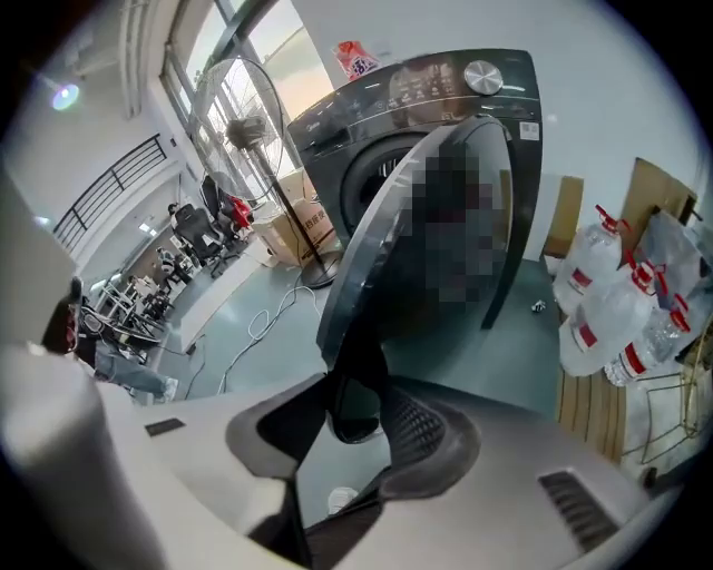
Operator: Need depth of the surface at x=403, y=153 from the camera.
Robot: Around 294 mm
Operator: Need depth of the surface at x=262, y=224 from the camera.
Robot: Around 1221 mm
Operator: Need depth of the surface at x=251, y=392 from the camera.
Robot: Around 778 mm
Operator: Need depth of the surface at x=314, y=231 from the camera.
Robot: Around 1475 mm
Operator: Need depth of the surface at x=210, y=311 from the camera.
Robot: Around 1616 mm
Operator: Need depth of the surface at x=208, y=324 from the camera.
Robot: Around 1431 mm
